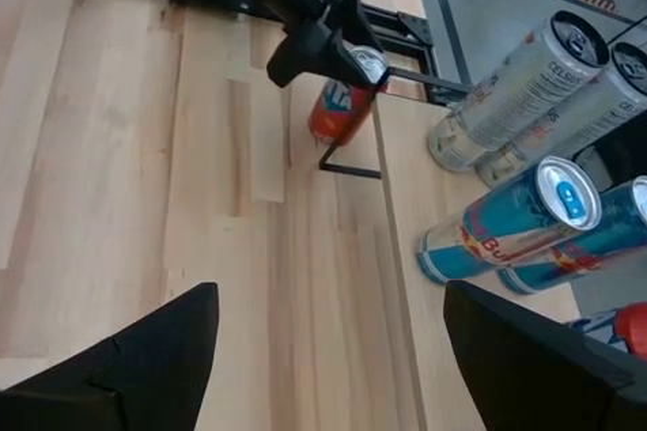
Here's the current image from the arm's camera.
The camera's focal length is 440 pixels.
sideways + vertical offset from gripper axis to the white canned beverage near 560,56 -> Right: 18.2 centimeters, up: 5.7 centimeters.
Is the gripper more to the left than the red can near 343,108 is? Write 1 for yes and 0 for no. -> 1
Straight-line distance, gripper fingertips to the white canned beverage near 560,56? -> ~30.9 centimeters.
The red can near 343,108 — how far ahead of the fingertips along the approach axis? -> ~42.8 centimeters.
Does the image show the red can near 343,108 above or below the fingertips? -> Above.
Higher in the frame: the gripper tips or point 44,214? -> Point 44,214.
